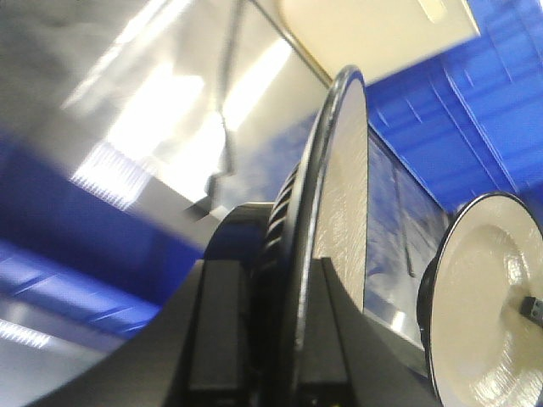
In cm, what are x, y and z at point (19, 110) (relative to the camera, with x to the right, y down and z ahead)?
(-15.5, -4.8, 27.1)

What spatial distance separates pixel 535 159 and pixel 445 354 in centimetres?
70.9

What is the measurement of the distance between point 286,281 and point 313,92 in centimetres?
61.3

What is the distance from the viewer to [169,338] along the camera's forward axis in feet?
0.252

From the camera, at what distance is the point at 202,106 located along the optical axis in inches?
16.81

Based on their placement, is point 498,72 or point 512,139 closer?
point 498,72

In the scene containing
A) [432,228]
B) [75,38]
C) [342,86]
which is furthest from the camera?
[432,228]

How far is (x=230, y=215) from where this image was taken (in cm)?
14.6

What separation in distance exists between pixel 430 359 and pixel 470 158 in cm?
66.1

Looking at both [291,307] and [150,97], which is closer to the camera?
[291,307]

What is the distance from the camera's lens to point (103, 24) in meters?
0.363

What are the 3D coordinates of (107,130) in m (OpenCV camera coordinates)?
(-0.110, -0.039, 0.300)

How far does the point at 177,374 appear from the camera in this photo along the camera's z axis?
0.222ft

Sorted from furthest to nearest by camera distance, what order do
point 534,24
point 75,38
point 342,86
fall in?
point 534,24
point 75,38
point 342,86

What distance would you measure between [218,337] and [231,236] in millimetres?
50

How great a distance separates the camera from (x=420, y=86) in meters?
0.751

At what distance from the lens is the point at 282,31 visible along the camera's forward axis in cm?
66.5

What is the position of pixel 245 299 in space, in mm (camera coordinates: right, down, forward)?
(-3, 25, 92)

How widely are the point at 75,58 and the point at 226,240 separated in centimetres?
25.8

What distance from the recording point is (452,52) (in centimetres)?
73.3

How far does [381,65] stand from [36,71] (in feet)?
1.873

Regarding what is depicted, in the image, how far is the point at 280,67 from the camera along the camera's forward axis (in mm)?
616
